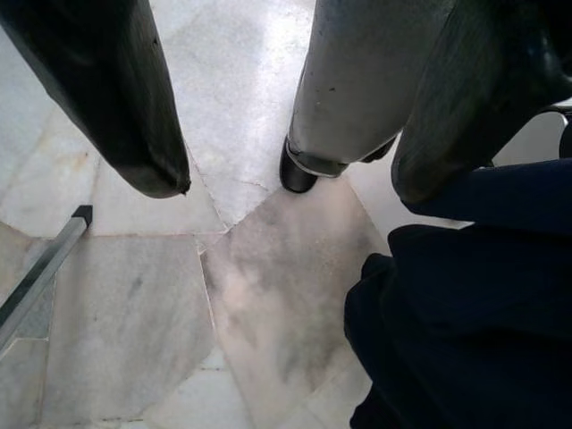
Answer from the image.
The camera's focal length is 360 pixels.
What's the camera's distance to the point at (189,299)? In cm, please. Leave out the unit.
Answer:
59.7
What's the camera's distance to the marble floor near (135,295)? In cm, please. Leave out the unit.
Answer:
59.3
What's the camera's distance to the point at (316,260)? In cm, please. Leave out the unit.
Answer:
61.0
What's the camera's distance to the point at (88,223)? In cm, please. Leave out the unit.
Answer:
58.5
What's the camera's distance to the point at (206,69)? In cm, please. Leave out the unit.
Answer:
61.6
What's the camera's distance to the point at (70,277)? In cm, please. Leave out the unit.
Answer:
58.7
